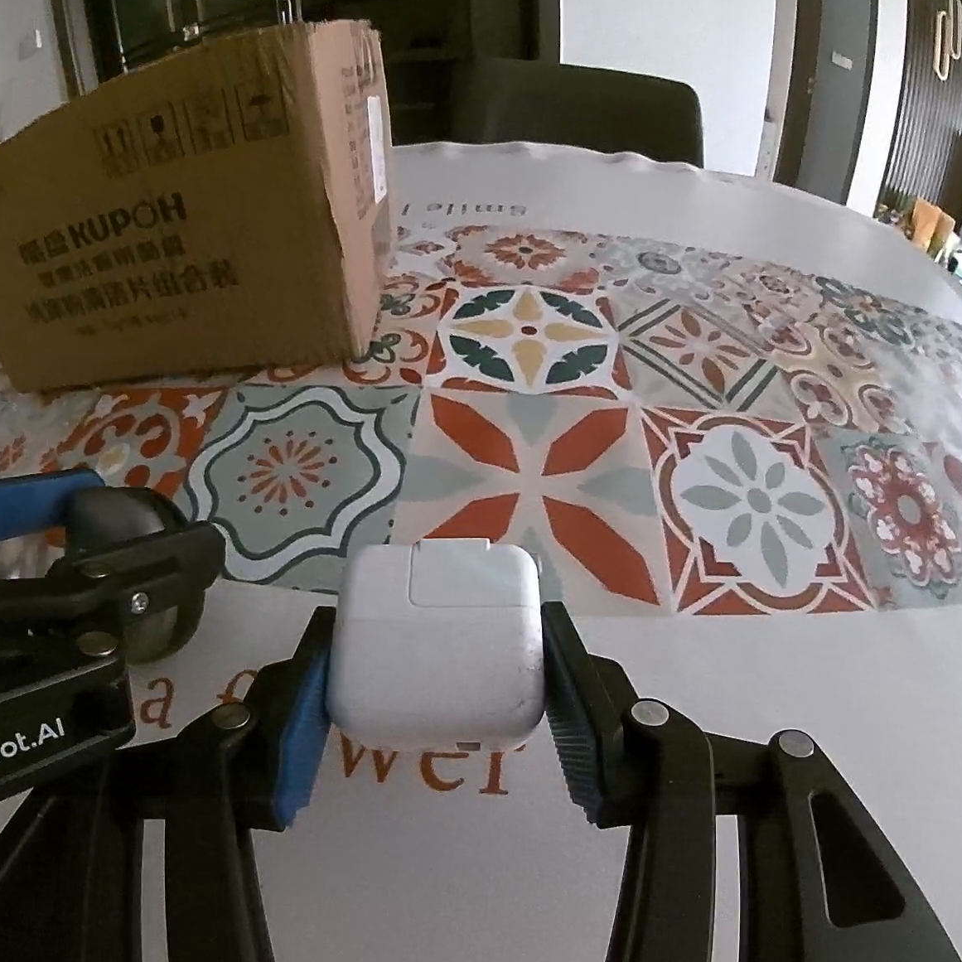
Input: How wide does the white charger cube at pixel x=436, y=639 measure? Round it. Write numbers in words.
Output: Four centimetres.
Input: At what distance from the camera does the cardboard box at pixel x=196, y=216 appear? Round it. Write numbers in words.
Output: Sixteen centimetres.
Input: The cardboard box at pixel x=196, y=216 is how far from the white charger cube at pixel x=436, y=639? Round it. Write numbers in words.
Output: Eighteen centimetres.
